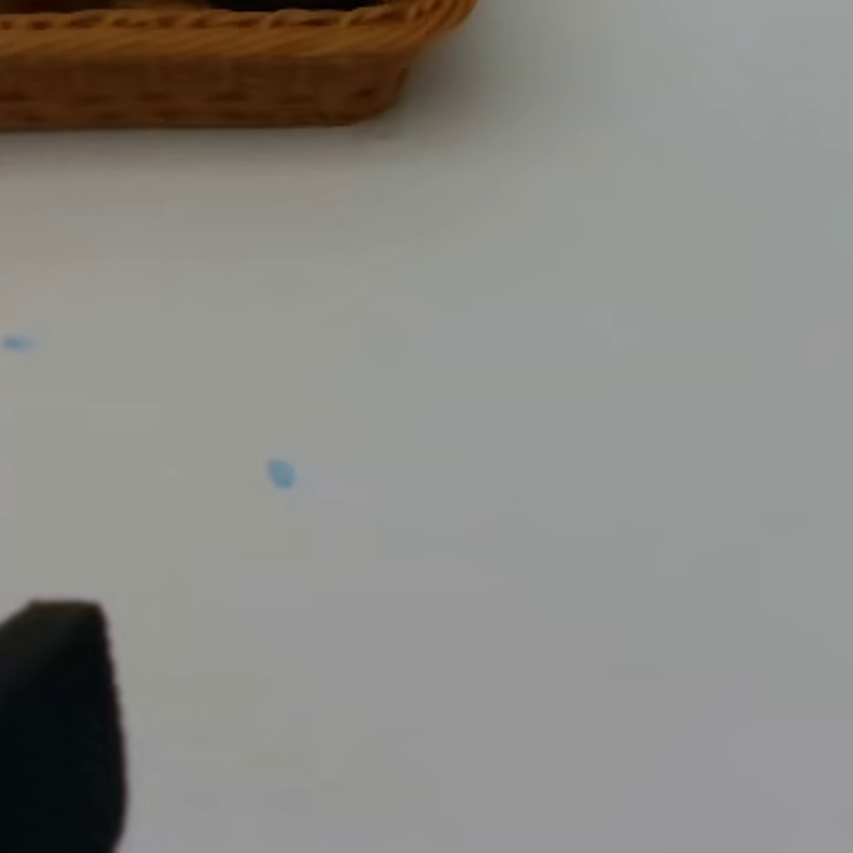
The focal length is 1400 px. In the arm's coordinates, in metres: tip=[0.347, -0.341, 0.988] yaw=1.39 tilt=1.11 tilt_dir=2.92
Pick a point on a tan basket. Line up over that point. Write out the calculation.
Tan basket: at (153, 59)
Spot straight below the gripper: below the picture
Gap right in the picture ≈ -0.141 m
Gap up in the picture ≈ 0.321 m
Picture right, in the arm's axes = (cos(yaw), sin(yaw)) = (cos(1.39), sin(1.39)) = (0.180, 0.984)
Picture up, in the arm's axes = (-sin(yaw), cos(yaw)) = (-0.984, 0.180)
Move = gap right × picture right + gap up × picture up = -0.141 × (0.180, 0.984) + 0.321 × (-0.984, 0.180) = (-0.341, -0.081) m
Goal = tip + move = (0.347, -0.341) + (-0.341, -0.081) = (0.006, -0.422) m
Length of the move = √((-0.341)² + (-0.081)²) = 0.350 m
Already lined up (within 0.02 m)? 0.350 ≥ 0.02, so no
